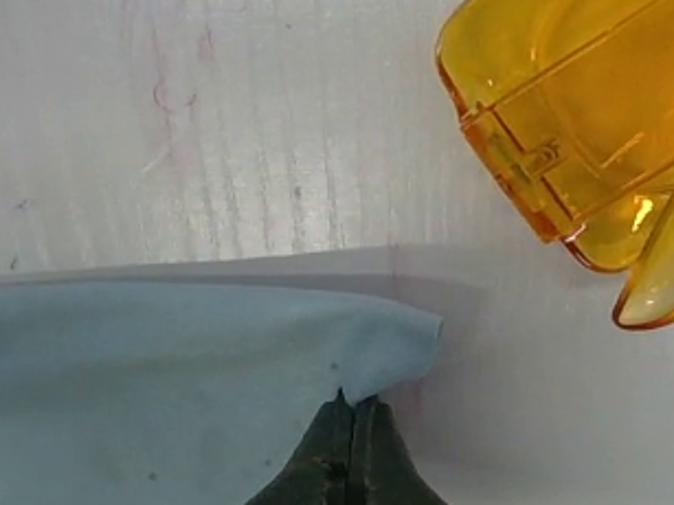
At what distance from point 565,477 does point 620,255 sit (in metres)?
0.05

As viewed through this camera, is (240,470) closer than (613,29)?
No

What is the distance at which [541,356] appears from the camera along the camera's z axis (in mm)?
138

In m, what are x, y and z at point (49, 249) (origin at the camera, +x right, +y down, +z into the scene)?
(-0.049, 0.000, 0.152)

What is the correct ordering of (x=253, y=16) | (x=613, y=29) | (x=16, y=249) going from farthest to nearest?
(x=16, y=249), (x=253, y=16), (x=613, y=29)

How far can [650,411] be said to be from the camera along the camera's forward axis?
13.7 cm

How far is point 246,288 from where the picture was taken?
146 mm

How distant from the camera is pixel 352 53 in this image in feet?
0.42

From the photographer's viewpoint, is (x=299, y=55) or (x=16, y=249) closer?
(x=299, y=55)

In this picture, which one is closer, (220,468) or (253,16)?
(253,16)

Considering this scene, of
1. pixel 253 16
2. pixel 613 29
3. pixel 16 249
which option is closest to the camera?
pixel 613 29

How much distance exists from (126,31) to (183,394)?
0.06 m

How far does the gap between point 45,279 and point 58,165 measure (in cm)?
2.2

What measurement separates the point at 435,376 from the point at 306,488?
0.152 ft

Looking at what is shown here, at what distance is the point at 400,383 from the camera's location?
14.5 centimetres

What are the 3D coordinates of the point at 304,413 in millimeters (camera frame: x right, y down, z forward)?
(-6, 29, 151)

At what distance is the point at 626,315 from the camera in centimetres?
11.1

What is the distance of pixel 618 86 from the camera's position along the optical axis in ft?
0.34

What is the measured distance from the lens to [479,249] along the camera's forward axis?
0.439 ft

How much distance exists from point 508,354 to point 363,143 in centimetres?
4.1

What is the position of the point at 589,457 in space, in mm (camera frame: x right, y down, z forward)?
(43, 35, 142)

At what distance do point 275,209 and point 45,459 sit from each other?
0.242 feet

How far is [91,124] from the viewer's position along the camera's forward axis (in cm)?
14.2
